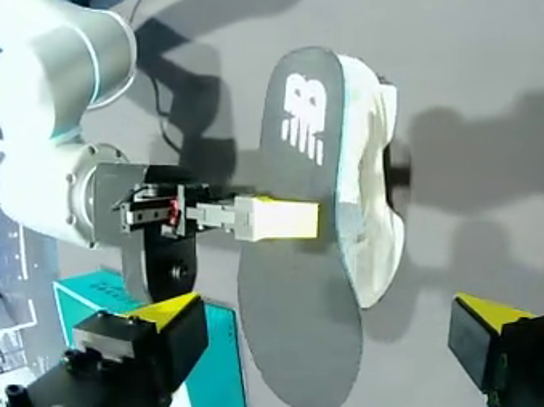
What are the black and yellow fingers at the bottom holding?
Nothing
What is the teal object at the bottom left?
A box
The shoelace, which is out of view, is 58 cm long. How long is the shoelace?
58 cm
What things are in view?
A dark grey insole, a white shoe, a white robot arm, a teal box and black and yellow gripper fingers on a grey surface.
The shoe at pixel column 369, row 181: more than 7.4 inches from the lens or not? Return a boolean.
true
